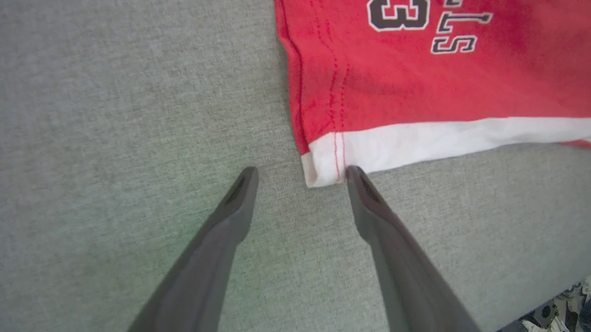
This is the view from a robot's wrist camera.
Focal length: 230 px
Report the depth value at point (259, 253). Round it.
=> 0.11 m.
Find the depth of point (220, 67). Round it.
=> 0.10 m.
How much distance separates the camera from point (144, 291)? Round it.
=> 0.10 m.
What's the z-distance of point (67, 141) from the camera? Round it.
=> 0.09 m.
